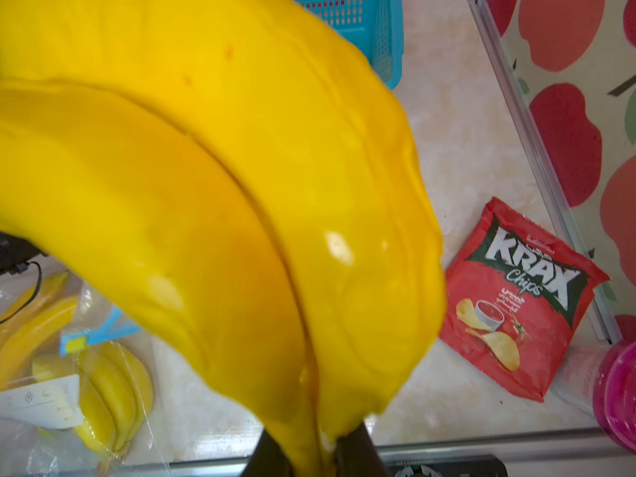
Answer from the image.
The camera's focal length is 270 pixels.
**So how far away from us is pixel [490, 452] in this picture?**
331 mm

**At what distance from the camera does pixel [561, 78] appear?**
423 mm

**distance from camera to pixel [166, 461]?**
367 mm

